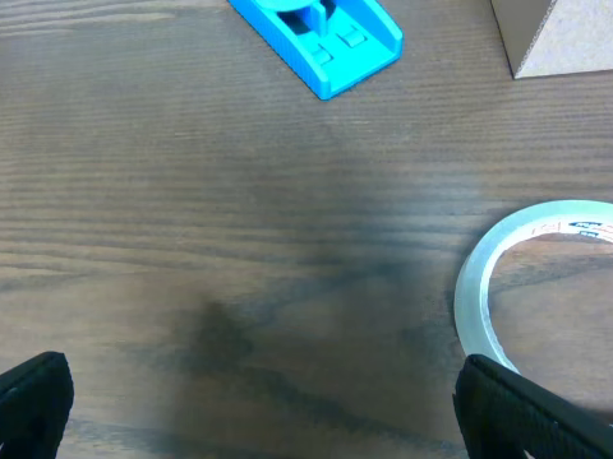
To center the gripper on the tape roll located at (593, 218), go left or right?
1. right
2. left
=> 1. right
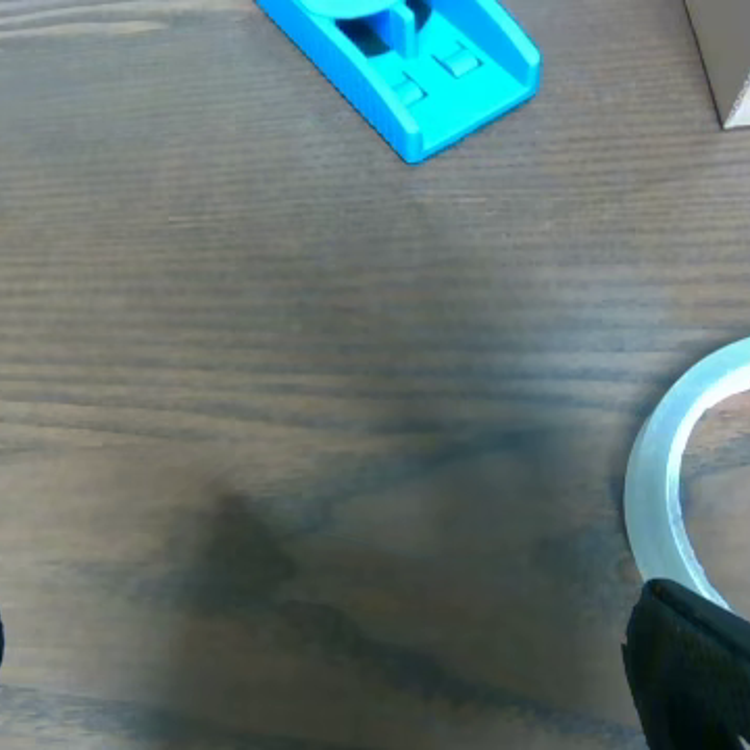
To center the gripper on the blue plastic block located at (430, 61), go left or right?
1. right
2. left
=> 1. right
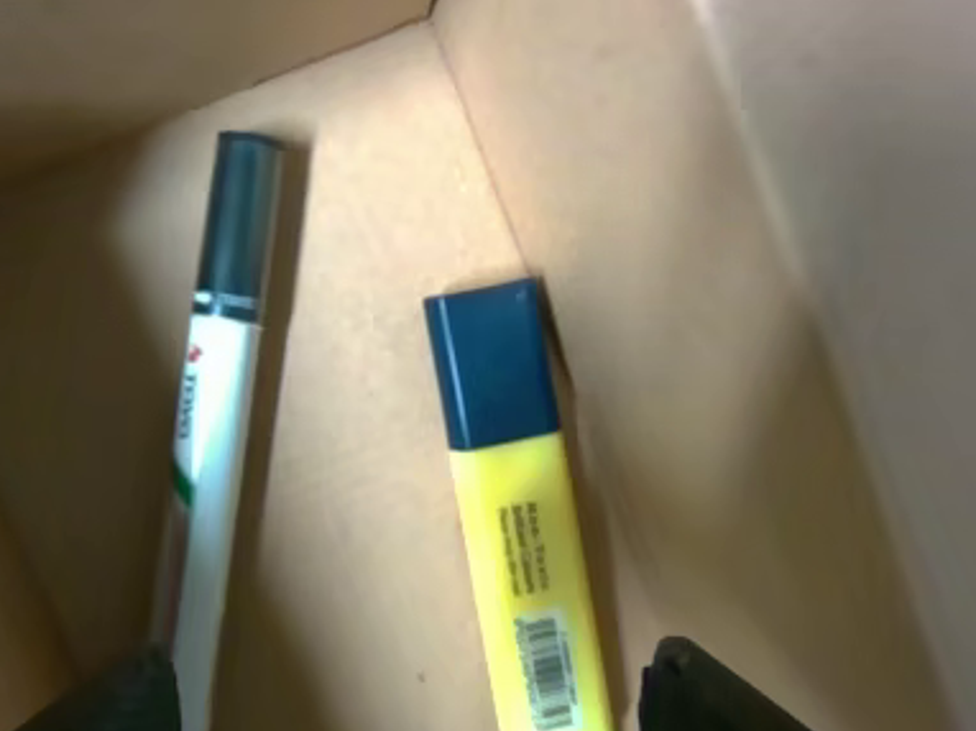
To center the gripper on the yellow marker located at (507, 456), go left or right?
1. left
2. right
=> 2. right
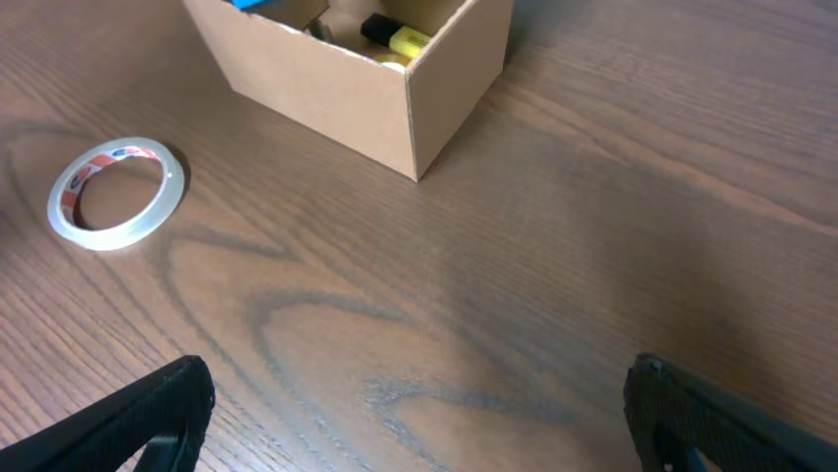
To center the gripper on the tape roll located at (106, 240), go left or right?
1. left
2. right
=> 1. left
